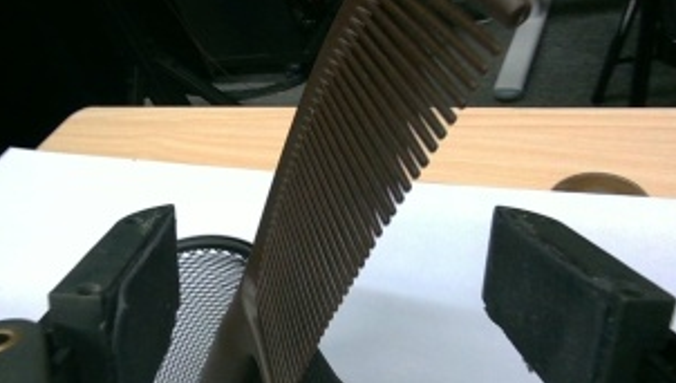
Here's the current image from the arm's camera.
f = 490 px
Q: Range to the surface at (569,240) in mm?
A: 89mm
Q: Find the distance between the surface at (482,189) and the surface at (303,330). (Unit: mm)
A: 194mm
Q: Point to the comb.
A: (365,164)
